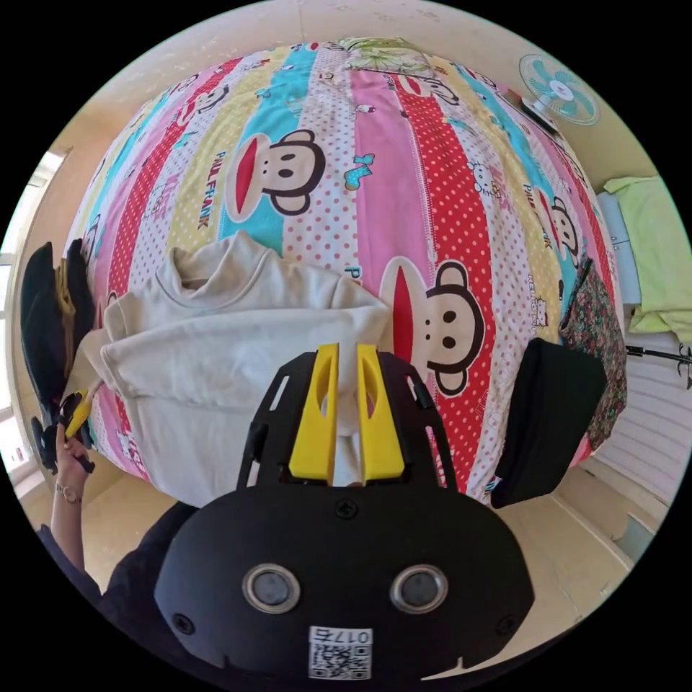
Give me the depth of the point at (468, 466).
approximately 0.290 m
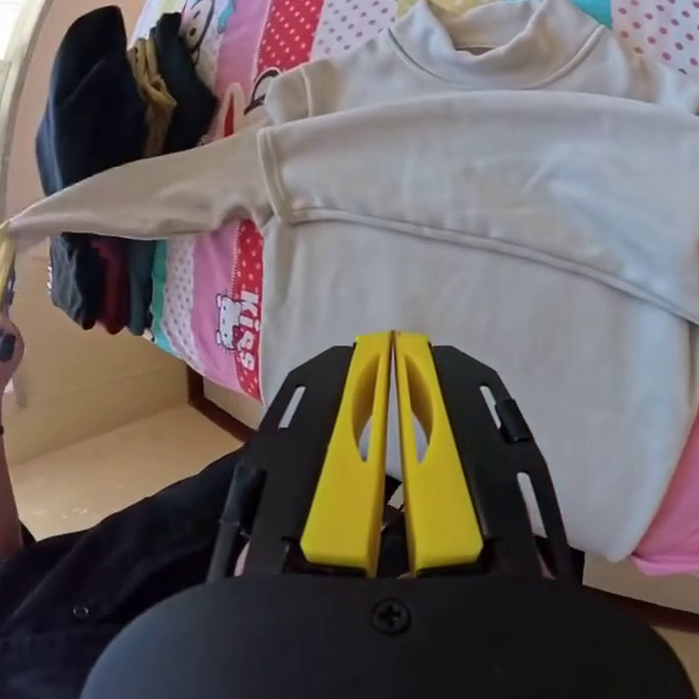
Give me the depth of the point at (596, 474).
approximately 0.241 m
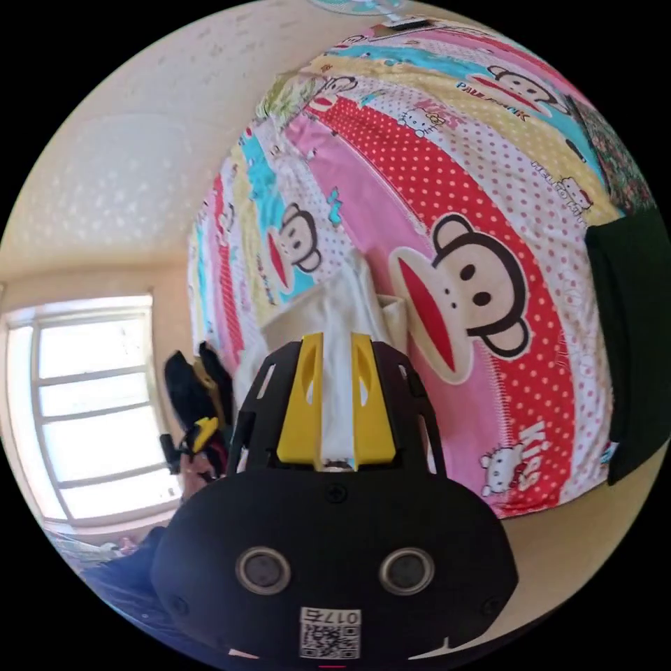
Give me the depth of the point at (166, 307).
approximately 1.216 m
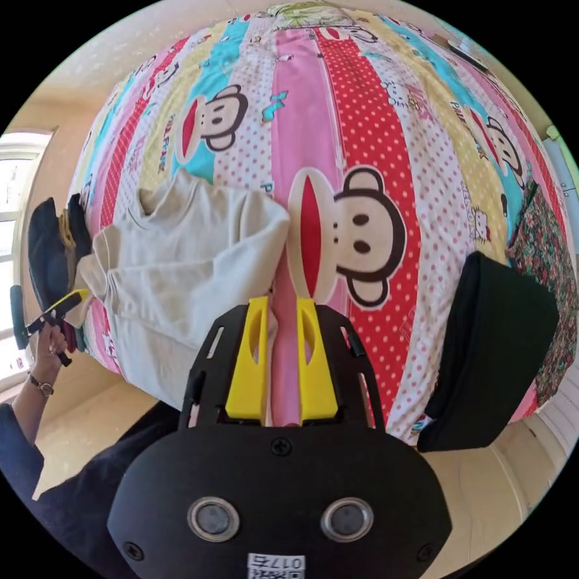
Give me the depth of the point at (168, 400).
approximately 0.317 m
